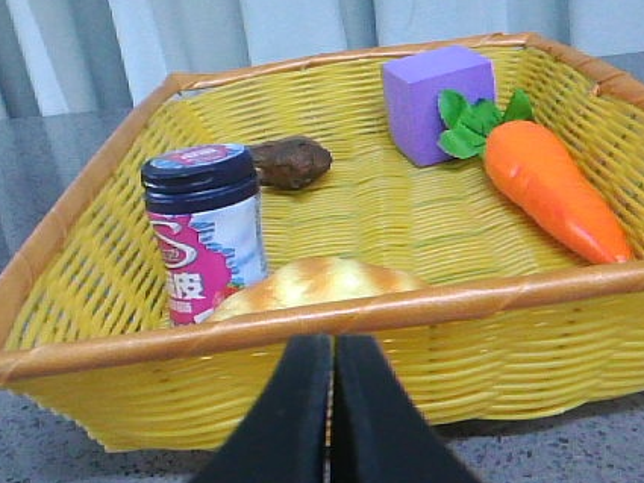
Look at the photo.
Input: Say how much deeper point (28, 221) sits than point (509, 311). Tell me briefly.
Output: Depth difference is 28.6 cm.
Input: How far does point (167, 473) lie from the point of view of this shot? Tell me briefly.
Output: Close to 26.8 cm.
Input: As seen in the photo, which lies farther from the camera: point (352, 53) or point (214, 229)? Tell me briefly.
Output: It would be point (352, 53).
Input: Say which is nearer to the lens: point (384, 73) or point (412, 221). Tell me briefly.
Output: Closer: point (412, 221)
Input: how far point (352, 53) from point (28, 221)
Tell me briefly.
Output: Close to 24.7 cm.
